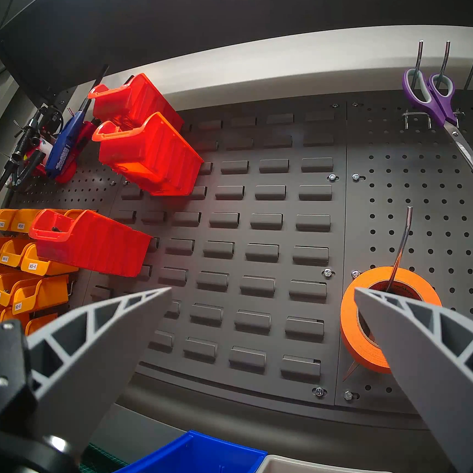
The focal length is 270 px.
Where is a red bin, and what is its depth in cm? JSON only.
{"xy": [91, 241], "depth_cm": 34.6}
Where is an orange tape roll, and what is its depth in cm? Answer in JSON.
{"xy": [408, 285], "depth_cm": 29.6}
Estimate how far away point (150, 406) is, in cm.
36.0
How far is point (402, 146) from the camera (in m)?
0.407
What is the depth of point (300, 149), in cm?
45.7
